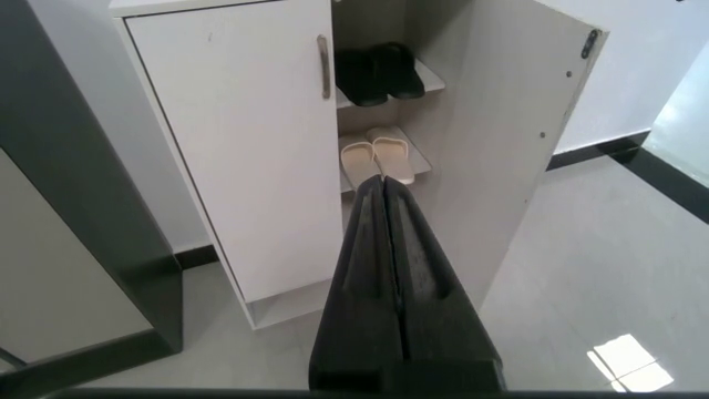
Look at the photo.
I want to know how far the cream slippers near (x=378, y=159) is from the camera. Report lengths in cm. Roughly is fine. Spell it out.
ninety-seven centimetres
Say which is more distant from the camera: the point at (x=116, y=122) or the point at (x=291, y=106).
the point at (x=116, y=122)
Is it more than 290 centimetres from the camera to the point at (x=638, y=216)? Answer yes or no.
no
